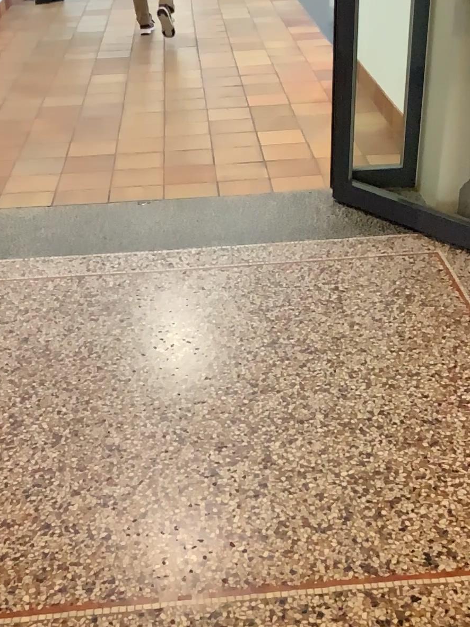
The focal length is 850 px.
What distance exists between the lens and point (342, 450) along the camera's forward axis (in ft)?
7.41

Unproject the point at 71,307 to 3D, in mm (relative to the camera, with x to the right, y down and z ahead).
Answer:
(-581, -22, 3035)

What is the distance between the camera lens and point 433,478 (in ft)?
7.02

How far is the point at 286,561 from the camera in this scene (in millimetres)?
1916

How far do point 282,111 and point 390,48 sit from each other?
758 mm

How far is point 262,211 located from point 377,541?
6.68ft

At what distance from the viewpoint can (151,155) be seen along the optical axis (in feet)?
14.4

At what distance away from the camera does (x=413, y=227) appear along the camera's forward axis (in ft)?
11.3

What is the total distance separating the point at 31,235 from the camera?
11.8 ft

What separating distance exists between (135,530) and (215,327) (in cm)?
98

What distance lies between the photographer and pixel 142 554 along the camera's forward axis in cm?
196

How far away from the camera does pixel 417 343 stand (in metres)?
2.72

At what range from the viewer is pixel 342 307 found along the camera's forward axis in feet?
9.69

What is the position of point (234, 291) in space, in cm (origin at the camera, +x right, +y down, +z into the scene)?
(0, -8, 309)

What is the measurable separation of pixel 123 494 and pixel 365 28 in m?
3.26

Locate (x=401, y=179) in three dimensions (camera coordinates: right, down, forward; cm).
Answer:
(73, -58, 369)
